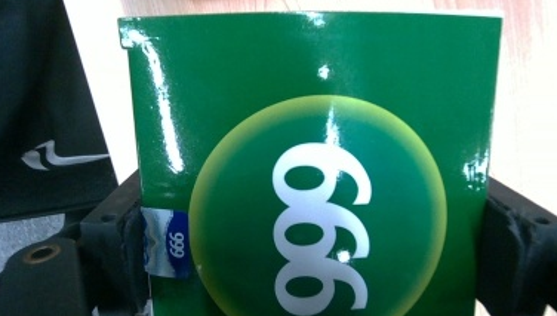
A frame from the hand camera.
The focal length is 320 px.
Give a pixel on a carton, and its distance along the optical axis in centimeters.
column 317, row 169, 6.6 cm
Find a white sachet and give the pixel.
I can't tell, because I don't see any white sachet.
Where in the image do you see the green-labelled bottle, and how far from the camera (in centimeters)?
There isn't a green-labelled bottle in this view.
